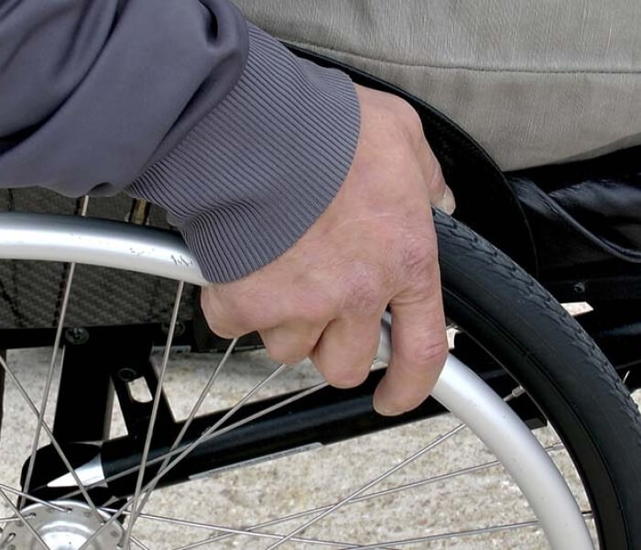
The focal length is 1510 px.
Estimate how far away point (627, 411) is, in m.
0.720
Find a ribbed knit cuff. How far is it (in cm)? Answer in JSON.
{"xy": [258, 161], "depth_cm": 59.4}
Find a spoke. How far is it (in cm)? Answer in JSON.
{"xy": [385, 492], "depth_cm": 86.9}
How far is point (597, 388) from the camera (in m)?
0.710
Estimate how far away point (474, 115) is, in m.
0.676
